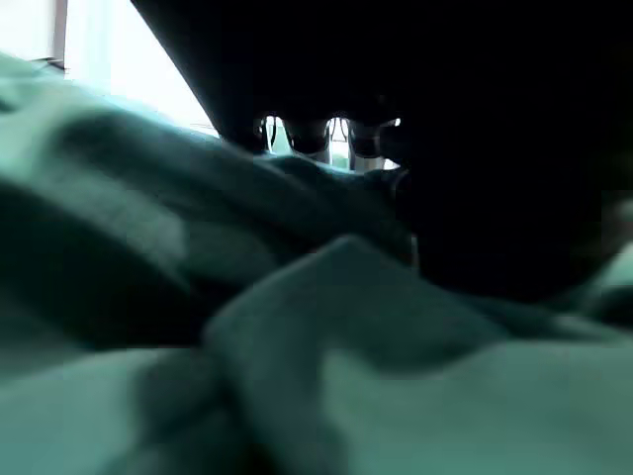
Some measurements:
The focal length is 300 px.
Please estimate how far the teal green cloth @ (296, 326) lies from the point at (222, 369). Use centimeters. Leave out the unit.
1.5
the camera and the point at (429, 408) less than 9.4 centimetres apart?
Yes
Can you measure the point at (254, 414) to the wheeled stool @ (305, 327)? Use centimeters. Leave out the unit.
No wheeled stool visible
